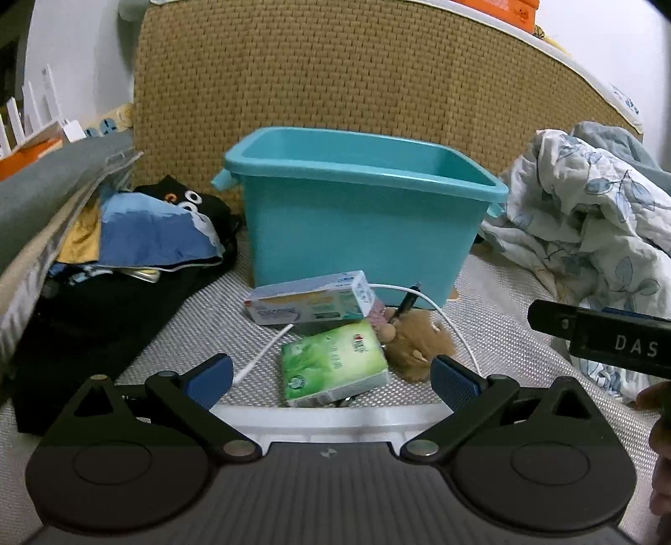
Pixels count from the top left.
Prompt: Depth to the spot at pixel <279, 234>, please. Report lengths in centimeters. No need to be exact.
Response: around 28 cm

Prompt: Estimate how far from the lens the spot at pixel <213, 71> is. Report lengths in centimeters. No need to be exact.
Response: around 39 cm

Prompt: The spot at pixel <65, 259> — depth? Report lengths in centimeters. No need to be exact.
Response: around 22 cm

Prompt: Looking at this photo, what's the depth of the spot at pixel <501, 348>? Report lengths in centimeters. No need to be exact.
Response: around 29 cm

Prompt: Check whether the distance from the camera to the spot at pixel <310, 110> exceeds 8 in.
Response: yep

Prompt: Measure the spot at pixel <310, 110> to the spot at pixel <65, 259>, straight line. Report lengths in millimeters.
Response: around 392 mm

